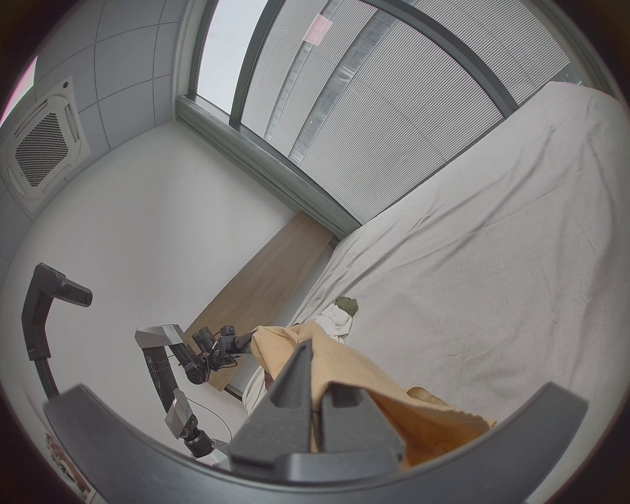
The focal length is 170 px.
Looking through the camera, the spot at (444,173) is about 70.0 cm away.
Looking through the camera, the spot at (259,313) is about 105.8 cm away.
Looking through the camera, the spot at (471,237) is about 33.8 cm away.
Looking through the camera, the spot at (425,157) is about 87.4 cm away.
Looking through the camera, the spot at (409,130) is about 82.4 cm away.
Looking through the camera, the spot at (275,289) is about 117.0 cm away.
